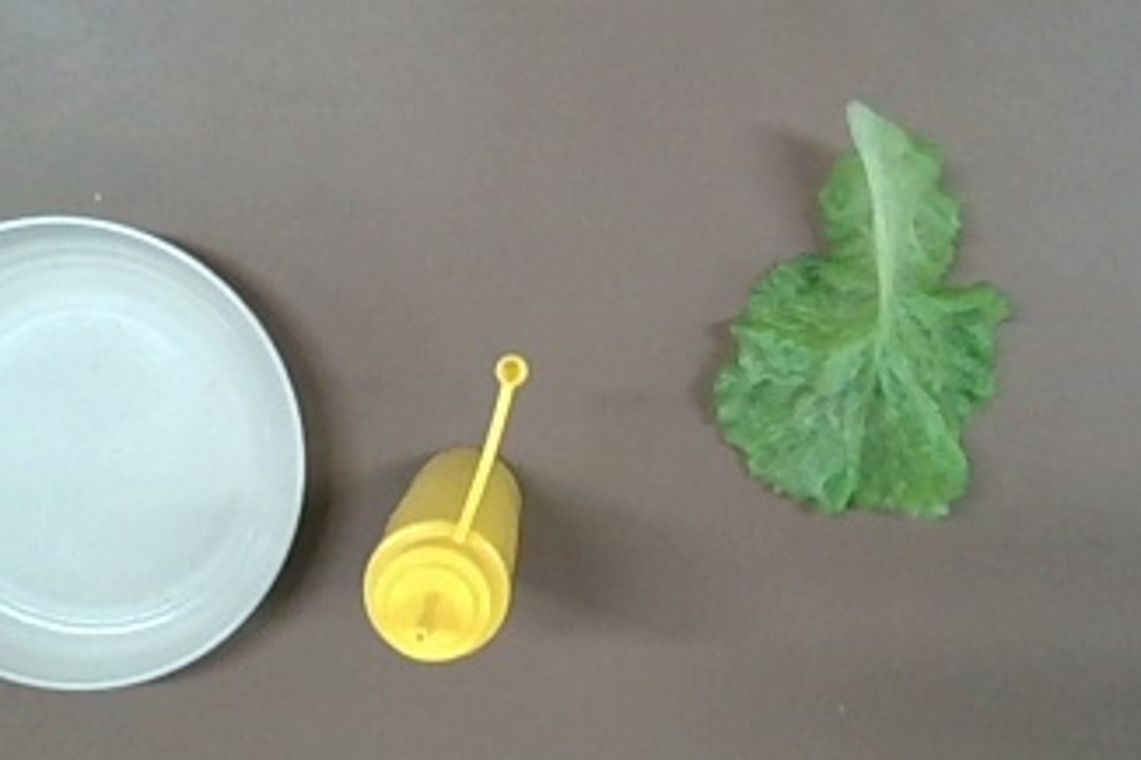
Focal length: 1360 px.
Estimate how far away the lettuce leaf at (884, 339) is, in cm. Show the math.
Actual size: about 13.7 cm
Edge pixels: (800, 499), (956, 205)
Apparent size = sqrt((956 - 800)^2 + (499 - 205)^2) = 333 px
Depth = focal length * actual size / apparent size = 1360 * 13.7 / 333 = 56.0 cm
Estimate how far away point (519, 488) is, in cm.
58.1
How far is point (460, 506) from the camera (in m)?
0.468
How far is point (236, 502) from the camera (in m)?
0.577
